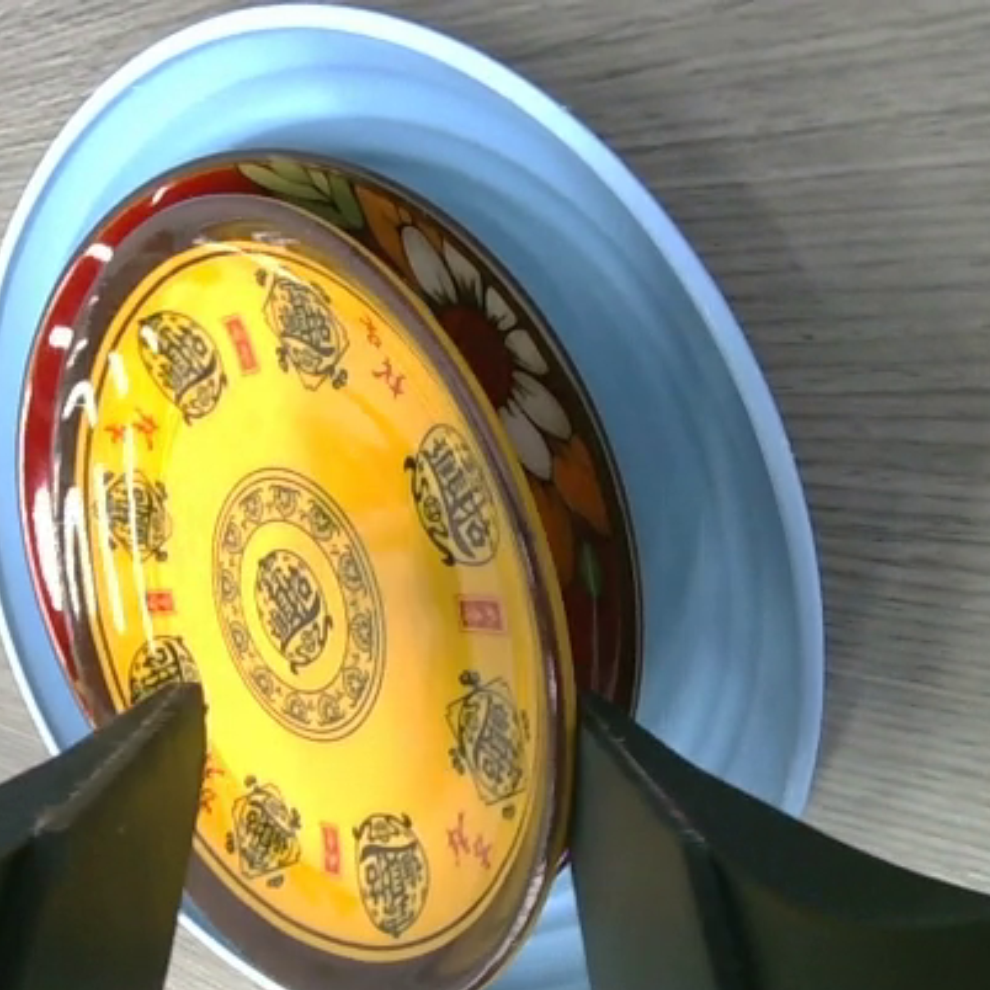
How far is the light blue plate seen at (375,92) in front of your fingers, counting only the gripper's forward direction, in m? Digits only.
0.075

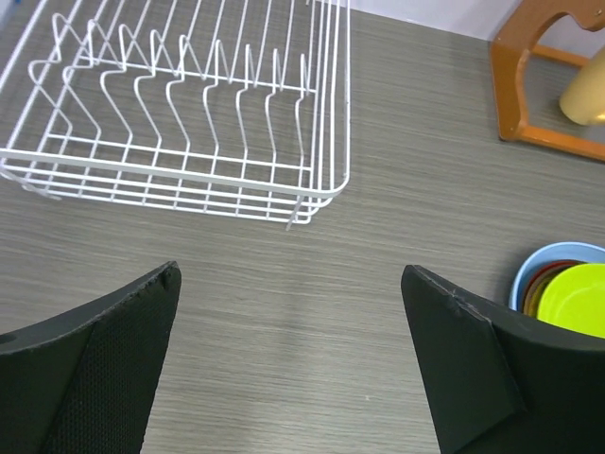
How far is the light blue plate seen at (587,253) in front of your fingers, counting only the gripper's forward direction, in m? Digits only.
0.155

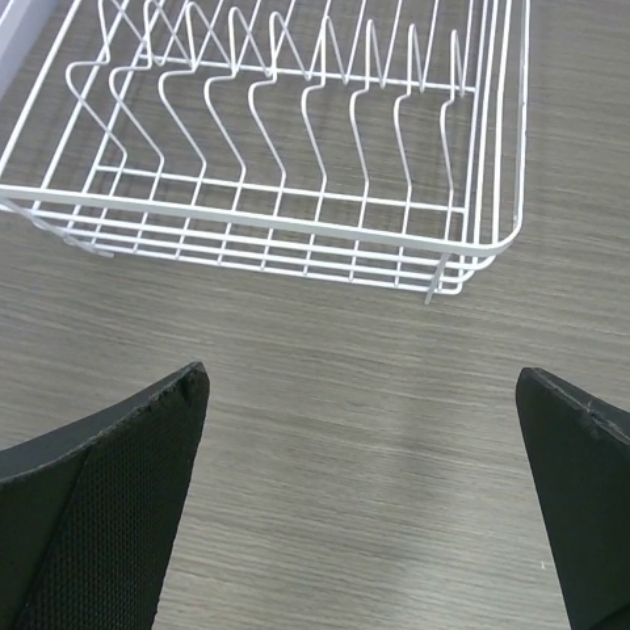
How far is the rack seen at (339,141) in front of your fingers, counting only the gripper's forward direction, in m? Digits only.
0.283

